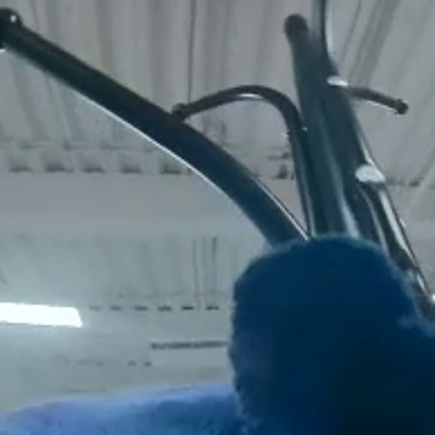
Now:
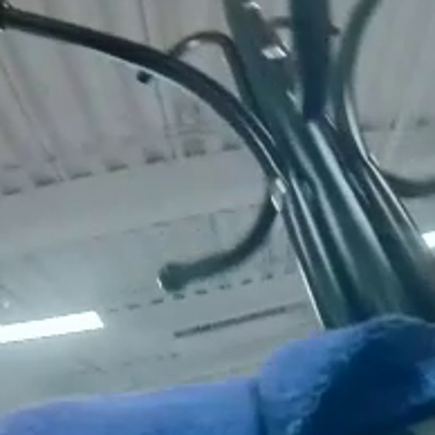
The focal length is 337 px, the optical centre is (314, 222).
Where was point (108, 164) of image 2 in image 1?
[123, 166]
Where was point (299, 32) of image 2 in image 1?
moved
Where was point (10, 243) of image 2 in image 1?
[7, 221]
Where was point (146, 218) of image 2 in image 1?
[150, 228]
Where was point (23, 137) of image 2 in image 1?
[44, 120]
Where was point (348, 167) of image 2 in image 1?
moved
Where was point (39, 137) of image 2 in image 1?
[60, 124]
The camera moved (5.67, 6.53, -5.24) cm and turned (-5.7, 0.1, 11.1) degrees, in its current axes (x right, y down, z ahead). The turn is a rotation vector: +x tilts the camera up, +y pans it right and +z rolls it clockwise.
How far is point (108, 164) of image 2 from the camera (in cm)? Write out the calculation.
Match in image 1: (123, 166)
Lens distortion: too large to triangulate
Estimated depth ≈ 198.7 cm
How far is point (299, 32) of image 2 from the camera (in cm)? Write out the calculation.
Match in image 1: it moved, so can't triangulate
Estimated depth ≈ 11.7 cm
